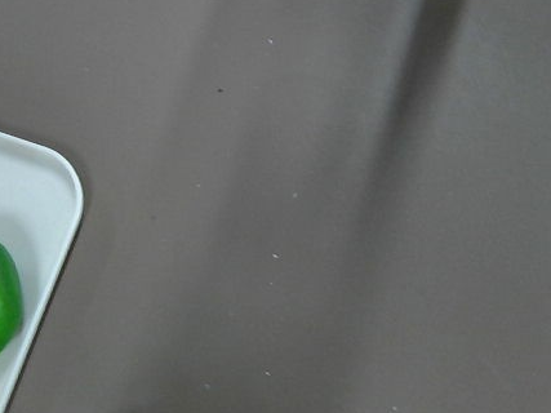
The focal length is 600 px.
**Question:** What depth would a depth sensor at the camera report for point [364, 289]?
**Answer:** 33.7 centimetres

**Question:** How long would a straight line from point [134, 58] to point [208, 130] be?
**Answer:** 6.7 centimetres

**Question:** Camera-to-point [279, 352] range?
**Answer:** 33.2 centimetres

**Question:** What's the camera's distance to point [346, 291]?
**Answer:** 33.7 centimetres

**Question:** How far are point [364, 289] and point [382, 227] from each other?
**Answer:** 3.6 centimetres

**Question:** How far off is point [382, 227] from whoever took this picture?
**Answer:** 34.2 centimetres

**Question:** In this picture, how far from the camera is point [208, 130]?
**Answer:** 35.6 centimetres

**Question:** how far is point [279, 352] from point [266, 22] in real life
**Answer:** 19.8 centimetres

